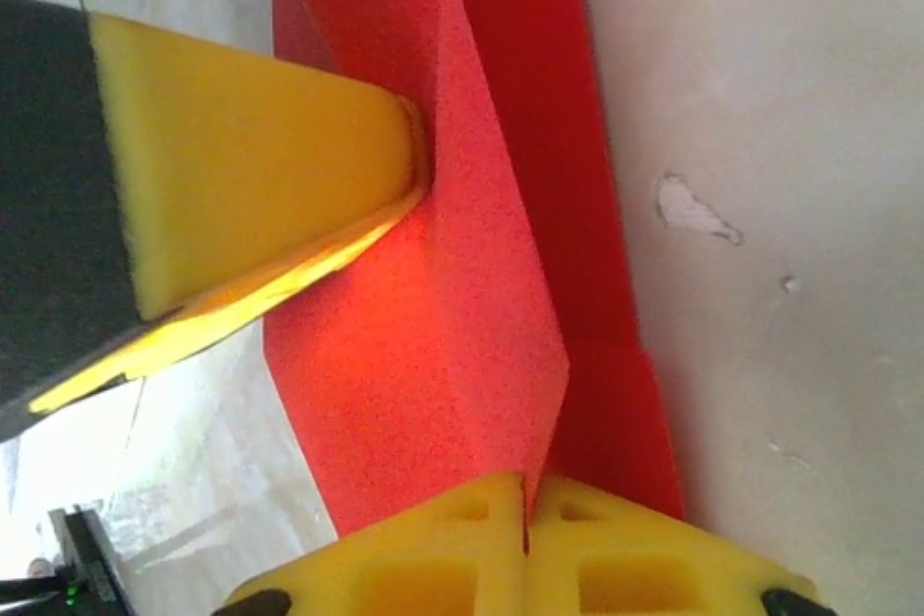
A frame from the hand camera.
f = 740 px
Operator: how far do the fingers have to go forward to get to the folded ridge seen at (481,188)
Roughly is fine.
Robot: 22 millimeters
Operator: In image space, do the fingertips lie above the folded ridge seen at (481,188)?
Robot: no
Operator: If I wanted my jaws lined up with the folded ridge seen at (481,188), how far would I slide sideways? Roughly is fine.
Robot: left 5 millimeters
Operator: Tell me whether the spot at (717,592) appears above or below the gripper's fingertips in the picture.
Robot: below
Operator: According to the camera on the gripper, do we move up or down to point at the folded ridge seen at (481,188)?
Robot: up
